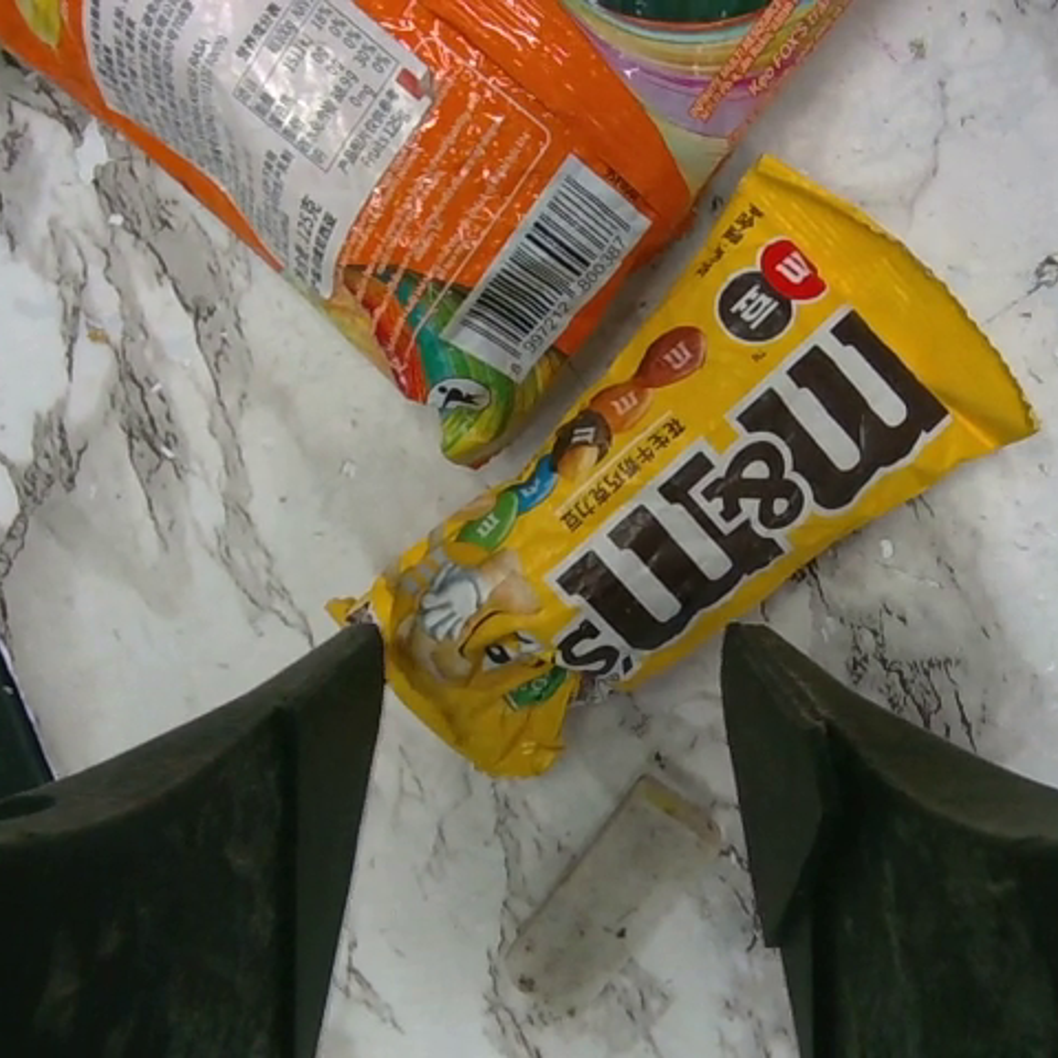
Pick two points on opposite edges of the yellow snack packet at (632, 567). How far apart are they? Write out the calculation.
Actual size ≈ 12.1 cm
Edges: (459, 748), (924, 266)
Apparent size = √((924 - 459)² + (748 - 266)²) = 670 px
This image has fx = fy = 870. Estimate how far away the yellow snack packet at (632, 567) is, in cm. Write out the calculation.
Distance from the camera = focal length × actual size / apparent size = 870 × 12.1 / 670 = 15.7 cm
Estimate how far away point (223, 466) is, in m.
0.191
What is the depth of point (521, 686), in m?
0.162
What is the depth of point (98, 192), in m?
0.186
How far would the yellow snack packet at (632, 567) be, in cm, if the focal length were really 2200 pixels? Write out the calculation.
Distance from the camera = focal length × actual size / apparent size = 2200 × 12.1 / 670 = 39.7 cm
